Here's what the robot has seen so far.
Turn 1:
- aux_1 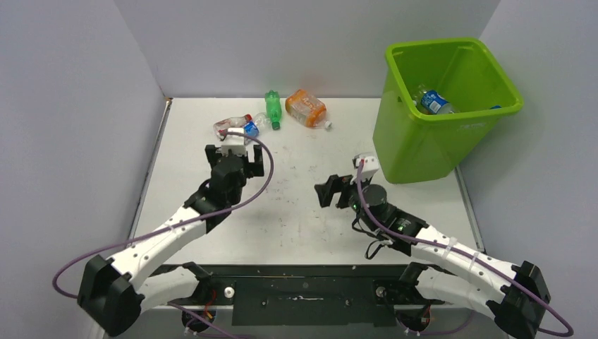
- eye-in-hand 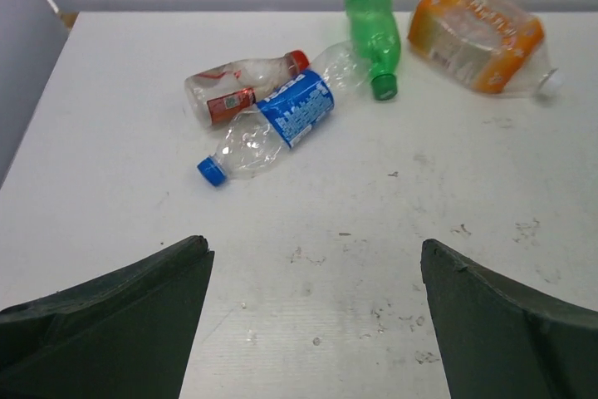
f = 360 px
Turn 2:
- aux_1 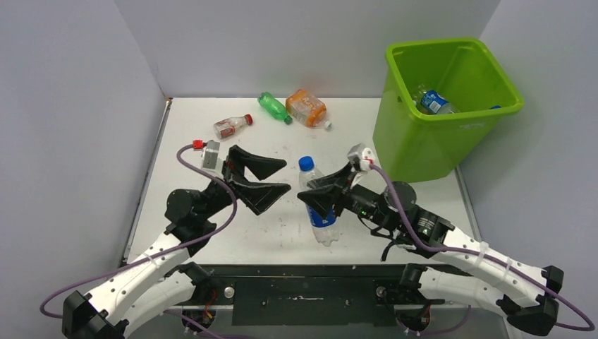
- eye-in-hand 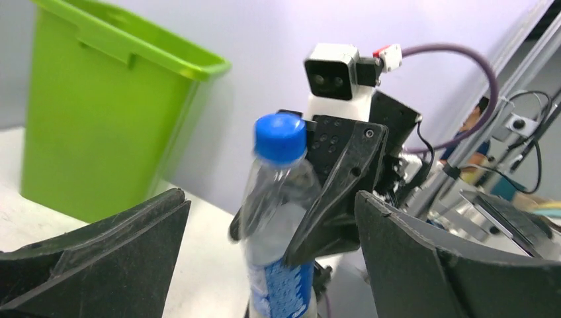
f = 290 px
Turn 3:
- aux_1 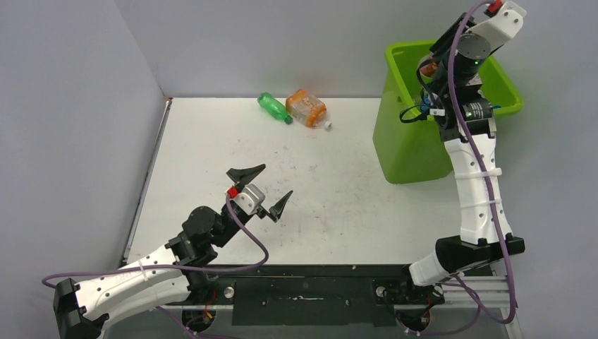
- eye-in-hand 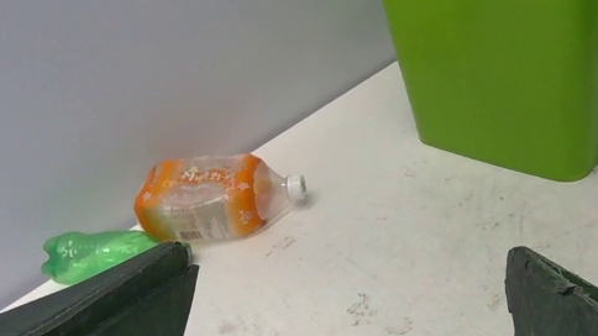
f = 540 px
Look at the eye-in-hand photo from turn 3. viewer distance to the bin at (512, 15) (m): 0.486
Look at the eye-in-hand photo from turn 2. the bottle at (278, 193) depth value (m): 0.174
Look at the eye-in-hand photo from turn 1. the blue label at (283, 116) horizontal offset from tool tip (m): 0.044 to the left
